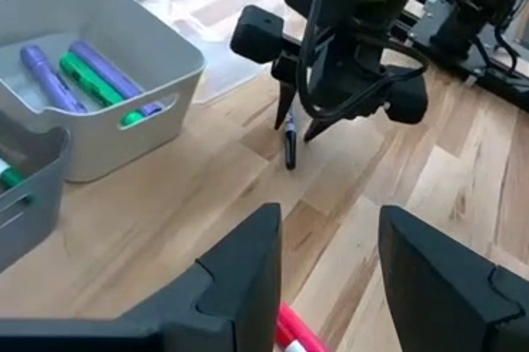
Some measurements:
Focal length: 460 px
<question>Excluding the object nearer the left edge of the view, which one remains, the red marker at <295, 351> or the green marker at <79, 72>? Return JSON.</question>
<answer>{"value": "the red marker"}</answer>
<question>If the photo were a map with north at the top, would the green marker at <79, 72> be north of the red marker at <295, 351>? Return JSON.</question>
<answer>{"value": "yes"}</answer>
<question>If one sentence says the green marker at <79, 72> is not left of centre and another says the green marker at <79, 72> is not right of centre, which sentence is wrong, the first or the second? Return JSON.</question>
<answer>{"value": "the first"}</answer>
<question>Which side of the red marker at <295, 351> is the purple marker at <56, 89> on, right or left? Return JSON.</question>
<answer>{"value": "left"}</answer>
